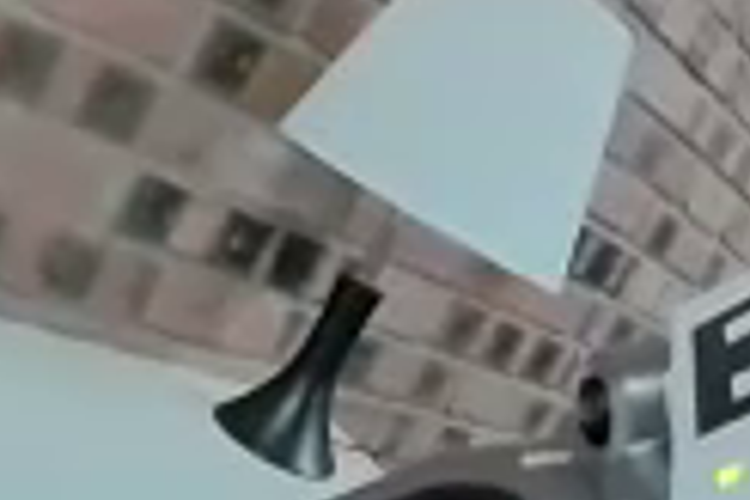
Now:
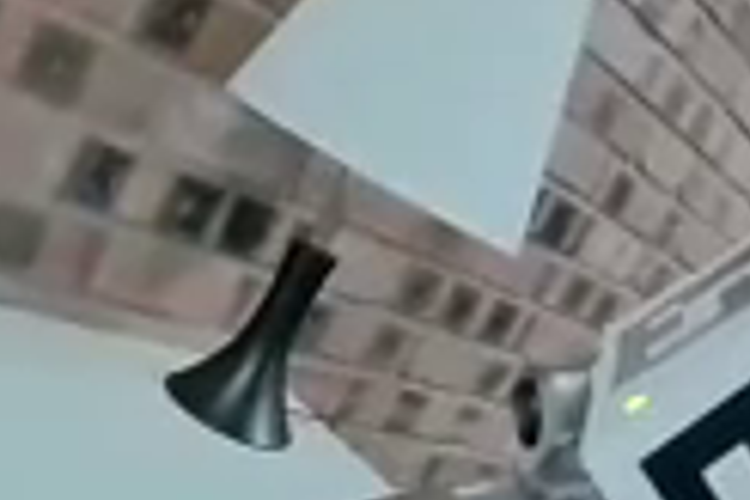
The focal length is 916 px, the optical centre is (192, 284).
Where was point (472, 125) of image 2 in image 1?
[514, 167]
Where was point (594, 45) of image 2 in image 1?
[638, 90]
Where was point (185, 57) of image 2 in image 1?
[240, 98]
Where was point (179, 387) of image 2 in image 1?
[228, 416]
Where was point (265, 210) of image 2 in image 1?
[313, 246]
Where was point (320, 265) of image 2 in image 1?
[365, 300]
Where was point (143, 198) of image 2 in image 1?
[196, 232]
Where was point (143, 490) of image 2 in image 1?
out of view
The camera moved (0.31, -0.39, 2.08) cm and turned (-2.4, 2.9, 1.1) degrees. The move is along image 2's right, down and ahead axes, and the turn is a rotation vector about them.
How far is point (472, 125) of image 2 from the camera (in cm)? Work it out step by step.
Match in image 1: (514, 167)
Lens distortion: too large to triangulate
Estimated depth ≈ 51.2 cm
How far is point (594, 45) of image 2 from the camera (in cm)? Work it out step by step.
Match in image 1: (638, 90)
Lens distortion: too large to triangulate
Estimated depth ≈ 81.0 cm
